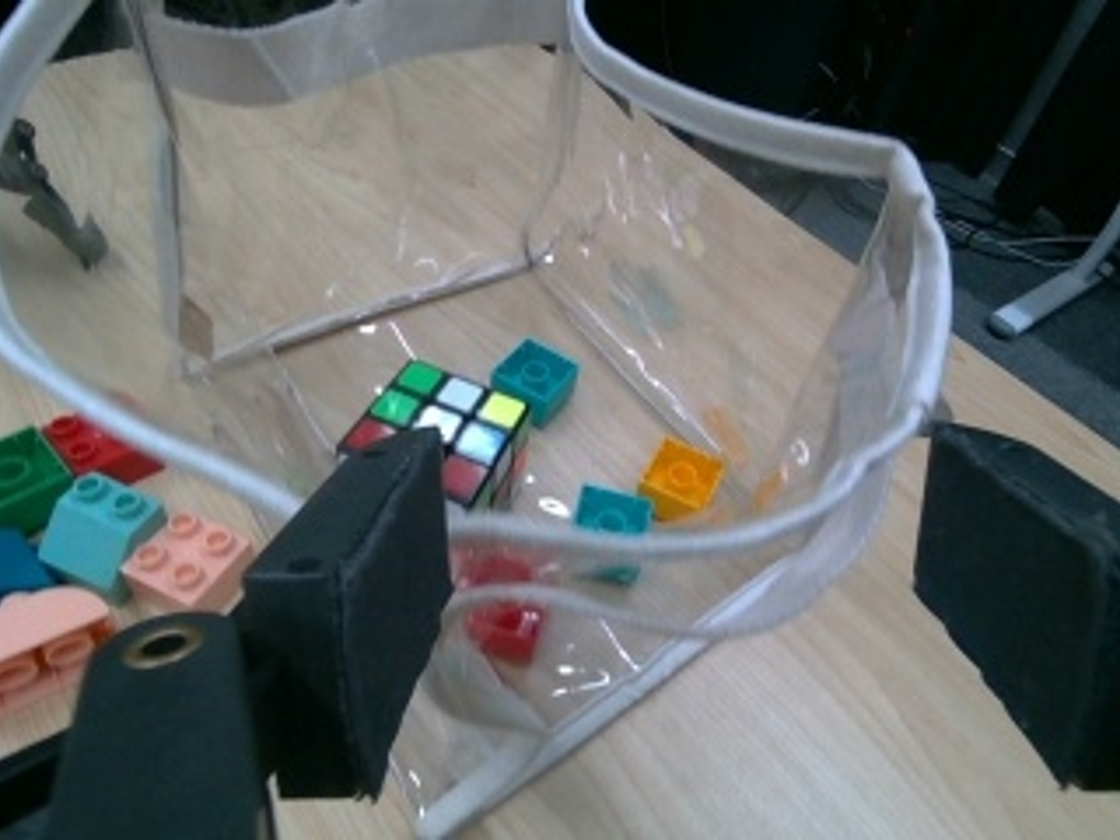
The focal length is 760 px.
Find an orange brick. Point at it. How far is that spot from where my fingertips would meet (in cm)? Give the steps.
Where the fingertips would meet: at (678, 465), depth ~ 11.2 cm
Orange brick: at (680, 477), depth ~ 35.3 cm
Ahead = object depth - fingertip depth = 35.3 - 11.2 = 24.1 cm
Right of the fingertips ~ 2.0 cm
Down from the fingertips ~ 2.0 cm
Straight-line distance = sqrt(ahead**2 + right**2 + down**2) = sqrt(24.1**2 + 2.0**2 + 2.0**2) = 24.3 cm
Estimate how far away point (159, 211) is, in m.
0.285
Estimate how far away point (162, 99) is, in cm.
24.7
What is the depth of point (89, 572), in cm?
27.2
